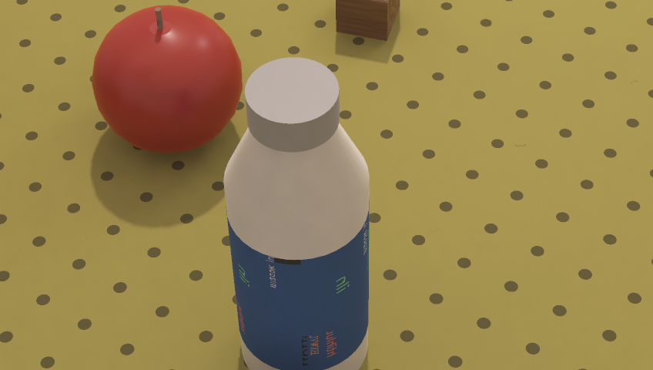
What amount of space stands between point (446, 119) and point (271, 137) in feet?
0.649

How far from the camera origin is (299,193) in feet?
1.509

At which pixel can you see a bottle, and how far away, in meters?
(299,224), 0.465 meters

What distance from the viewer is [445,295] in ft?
1.860

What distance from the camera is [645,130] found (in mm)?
625

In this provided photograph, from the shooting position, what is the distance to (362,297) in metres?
0.514

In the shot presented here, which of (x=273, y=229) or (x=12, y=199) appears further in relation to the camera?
(x=12, y=199)

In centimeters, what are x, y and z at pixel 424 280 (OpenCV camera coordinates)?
(3.9, 3.9, 57.2)

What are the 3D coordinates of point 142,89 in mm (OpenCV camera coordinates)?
(-75, -39, 579)

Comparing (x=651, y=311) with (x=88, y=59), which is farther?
(x=88, y=59)

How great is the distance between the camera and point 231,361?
0.548m

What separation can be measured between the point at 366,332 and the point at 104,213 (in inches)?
5.21

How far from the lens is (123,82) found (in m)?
0.582

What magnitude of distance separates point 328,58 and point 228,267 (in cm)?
13.0

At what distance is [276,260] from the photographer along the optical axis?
478 mm

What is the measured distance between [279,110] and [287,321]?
0.092 metres

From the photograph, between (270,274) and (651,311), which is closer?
(270,274)

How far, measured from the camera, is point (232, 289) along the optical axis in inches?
22.48
